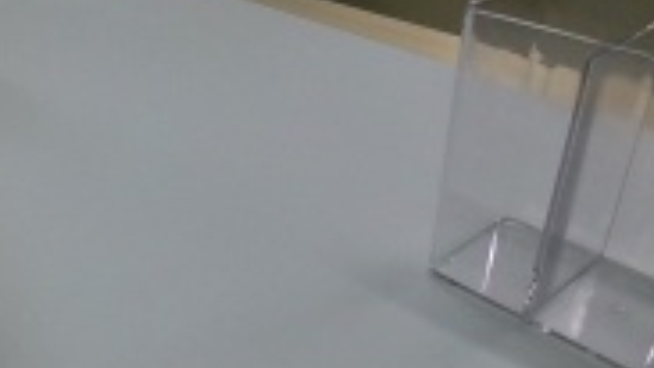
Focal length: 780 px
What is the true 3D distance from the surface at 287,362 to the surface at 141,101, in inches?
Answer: ~8.7 in
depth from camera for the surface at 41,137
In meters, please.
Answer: It's about 0.383 m away.
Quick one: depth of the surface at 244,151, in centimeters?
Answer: 37.7 cm.
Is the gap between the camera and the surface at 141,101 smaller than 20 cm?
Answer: no
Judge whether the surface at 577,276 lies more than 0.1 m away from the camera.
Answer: yes
